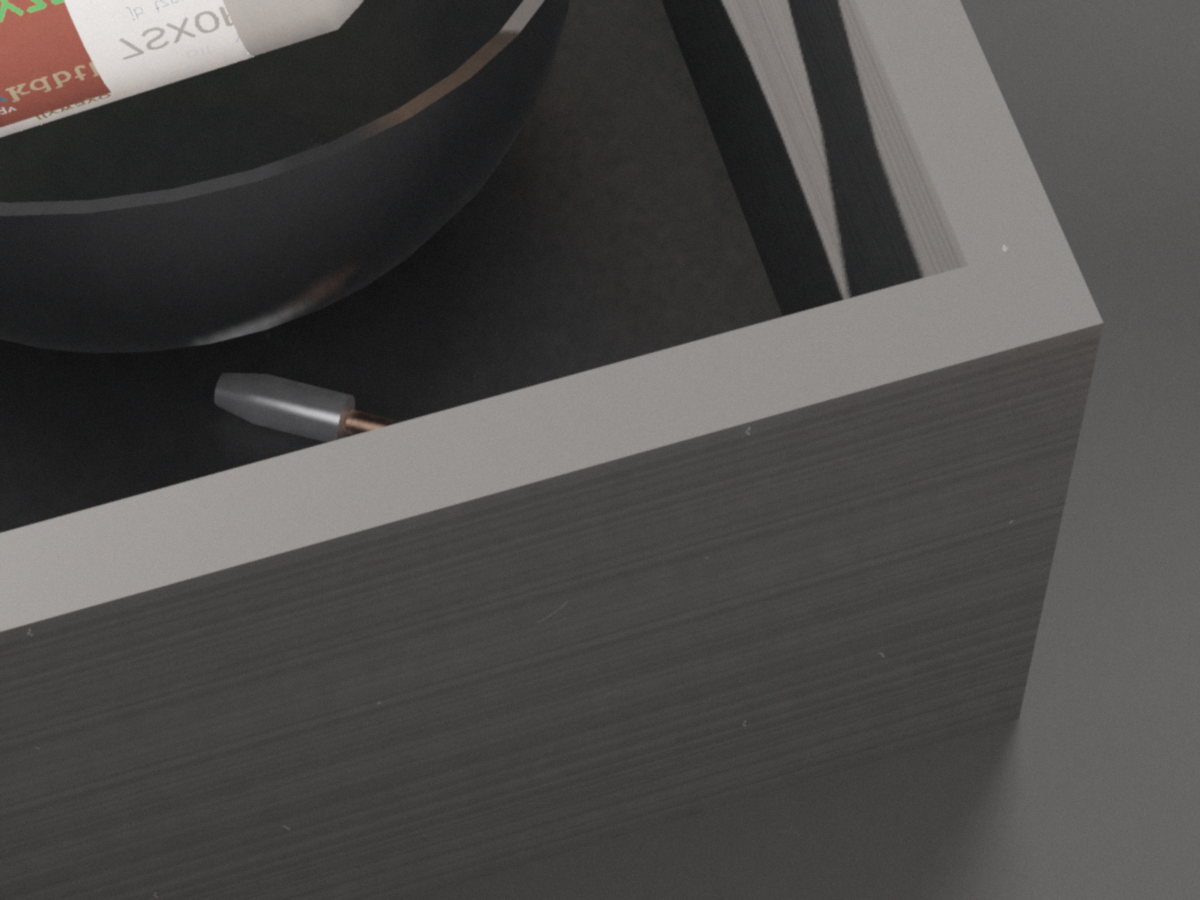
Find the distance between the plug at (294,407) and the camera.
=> Approx. 488 mm
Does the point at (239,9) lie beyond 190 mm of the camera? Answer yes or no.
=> Yes
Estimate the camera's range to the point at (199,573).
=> Approx. 353 mm
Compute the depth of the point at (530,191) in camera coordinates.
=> Approx. 516 mm
